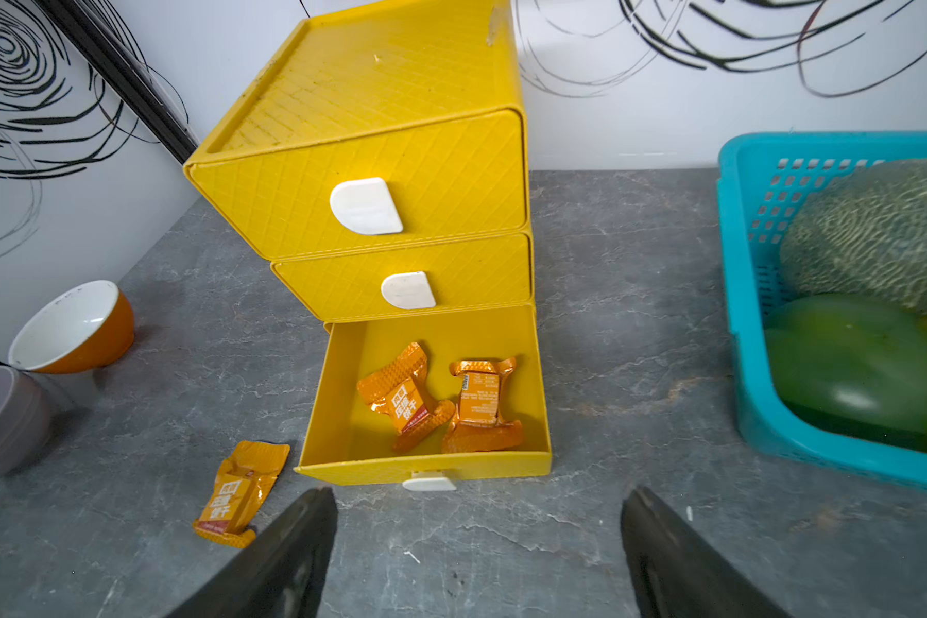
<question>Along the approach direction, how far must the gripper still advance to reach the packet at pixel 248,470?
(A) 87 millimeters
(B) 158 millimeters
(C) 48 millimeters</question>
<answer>(B)</answer>
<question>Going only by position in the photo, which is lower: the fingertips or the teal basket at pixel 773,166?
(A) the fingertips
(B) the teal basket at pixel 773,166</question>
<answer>(A)</answer>
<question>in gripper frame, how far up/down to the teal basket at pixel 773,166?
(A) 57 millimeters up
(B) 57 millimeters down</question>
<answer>(A)</answer>
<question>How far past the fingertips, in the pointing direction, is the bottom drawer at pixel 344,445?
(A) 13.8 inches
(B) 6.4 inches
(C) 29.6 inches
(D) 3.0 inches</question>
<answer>(B)</answer>
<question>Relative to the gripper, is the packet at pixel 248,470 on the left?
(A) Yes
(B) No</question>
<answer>(A)</answer>
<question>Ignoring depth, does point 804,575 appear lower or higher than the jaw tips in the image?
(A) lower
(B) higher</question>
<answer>(A)</answer>
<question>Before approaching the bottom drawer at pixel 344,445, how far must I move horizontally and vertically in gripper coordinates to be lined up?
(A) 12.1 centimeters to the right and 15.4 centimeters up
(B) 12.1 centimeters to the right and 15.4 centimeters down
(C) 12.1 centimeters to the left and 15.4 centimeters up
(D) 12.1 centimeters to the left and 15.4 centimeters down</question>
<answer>(D)</answer>
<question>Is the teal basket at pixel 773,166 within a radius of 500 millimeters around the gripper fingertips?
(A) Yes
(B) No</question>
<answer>(A)</answer>
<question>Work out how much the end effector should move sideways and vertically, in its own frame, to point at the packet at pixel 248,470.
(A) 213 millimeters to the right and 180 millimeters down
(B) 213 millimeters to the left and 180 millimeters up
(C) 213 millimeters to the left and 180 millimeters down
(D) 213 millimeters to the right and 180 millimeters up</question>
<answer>(C)</answer>
